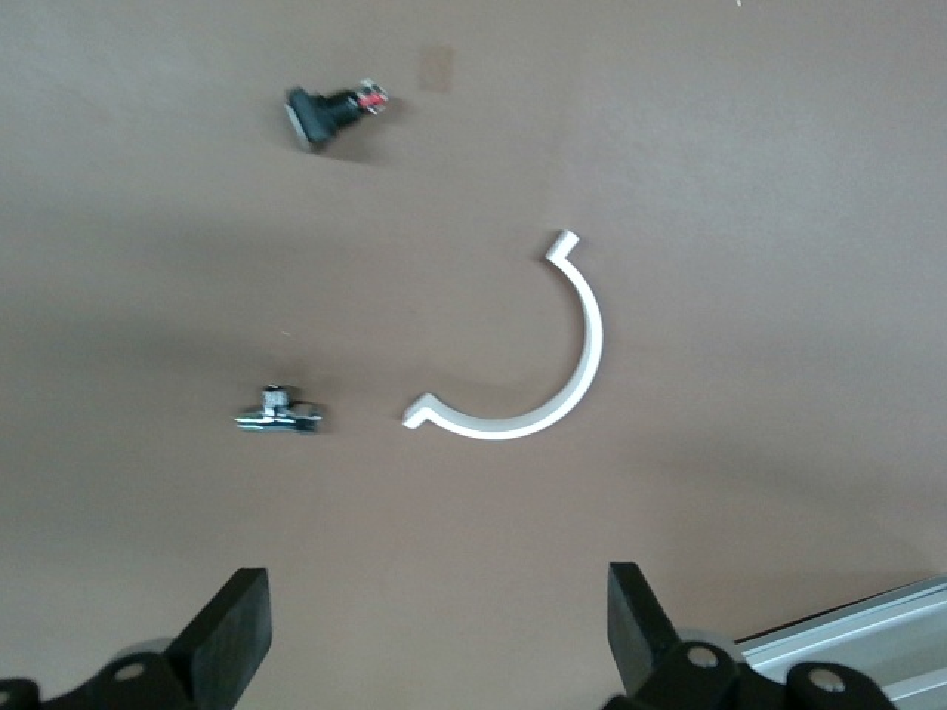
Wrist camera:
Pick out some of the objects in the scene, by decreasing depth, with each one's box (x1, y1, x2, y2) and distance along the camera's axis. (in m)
- white curved plastic part: [402, 231, 604, 441], 0.455 m
- silver metal clip: [235, 385, 323, 433], 0.450 m
- black cylindrical connector: [286, 80, 388, 149], 0.365 m

